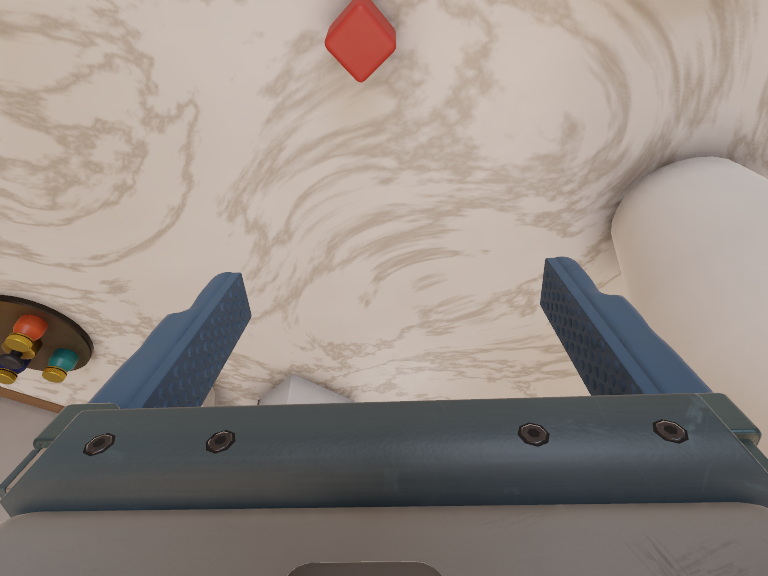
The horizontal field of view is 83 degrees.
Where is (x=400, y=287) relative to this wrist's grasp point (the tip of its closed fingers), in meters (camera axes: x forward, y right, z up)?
(0.444, 0.020, 0.001)

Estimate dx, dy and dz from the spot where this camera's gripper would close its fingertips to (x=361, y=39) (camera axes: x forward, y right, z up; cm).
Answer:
(18.1, -2.1, 19.7)

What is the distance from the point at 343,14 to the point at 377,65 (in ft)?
0.15

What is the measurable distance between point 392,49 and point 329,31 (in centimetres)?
5.4

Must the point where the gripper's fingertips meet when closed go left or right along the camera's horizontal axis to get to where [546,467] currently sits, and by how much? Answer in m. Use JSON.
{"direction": "right", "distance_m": 0.021}

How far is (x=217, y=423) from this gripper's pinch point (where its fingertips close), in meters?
0.10

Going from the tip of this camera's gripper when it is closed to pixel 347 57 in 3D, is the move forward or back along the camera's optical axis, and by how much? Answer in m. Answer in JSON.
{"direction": "forward", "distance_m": 0.190}

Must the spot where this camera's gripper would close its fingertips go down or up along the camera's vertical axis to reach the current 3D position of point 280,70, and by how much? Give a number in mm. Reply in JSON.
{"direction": "up", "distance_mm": 203}

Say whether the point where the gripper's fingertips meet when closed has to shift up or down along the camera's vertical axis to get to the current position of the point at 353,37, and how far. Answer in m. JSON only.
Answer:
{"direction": "up", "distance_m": 0.198}

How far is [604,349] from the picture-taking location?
11.1 cm

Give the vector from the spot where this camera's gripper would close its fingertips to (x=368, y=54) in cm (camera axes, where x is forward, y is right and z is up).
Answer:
(18.9, -1.5, 19.0)

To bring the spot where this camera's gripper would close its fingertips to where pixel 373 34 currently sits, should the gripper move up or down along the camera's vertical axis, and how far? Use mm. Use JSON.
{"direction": "up", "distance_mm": 200}

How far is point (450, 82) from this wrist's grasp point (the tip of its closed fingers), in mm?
320

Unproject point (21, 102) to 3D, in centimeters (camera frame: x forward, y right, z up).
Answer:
(42.7, -35.7, 18.3)

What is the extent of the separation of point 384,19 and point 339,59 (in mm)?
52

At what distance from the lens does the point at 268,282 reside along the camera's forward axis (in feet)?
1.98

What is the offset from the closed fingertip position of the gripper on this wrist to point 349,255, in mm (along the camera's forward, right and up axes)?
(403, -48, 43)

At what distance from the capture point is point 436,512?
58 mm

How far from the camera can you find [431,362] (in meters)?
0.74

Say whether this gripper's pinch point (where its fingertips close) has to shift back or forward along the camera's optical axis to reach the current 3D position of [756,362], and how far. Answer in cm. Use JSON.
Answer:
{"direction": "forward", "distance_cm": 15.0}
